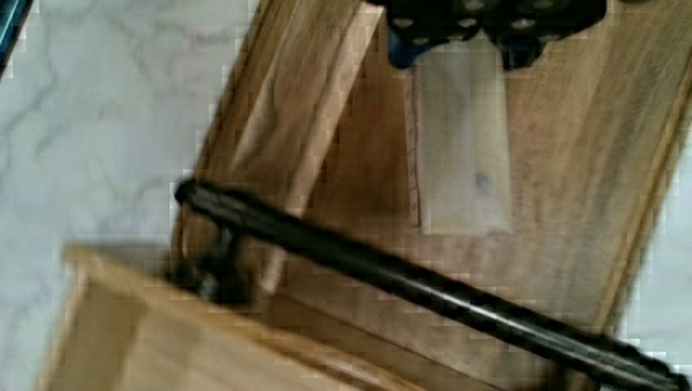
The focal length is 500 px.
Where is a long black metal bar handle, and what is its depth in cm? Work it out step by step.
Location: (594, 354)
Edge pixels: (426, 307), (439, 274)
Apparent size = sqrt((439 - 426)**2 + (307 - 274)**2) = 35 px
Real size ~ 2.0 cm
Distance = focal length * real size / apparent size = 500 * 2.0 / 35 = 28.6 cm
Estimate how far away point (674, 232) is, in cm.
34.6
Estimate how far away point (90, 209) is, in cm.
40.4
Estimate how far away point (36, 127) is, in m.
0.42
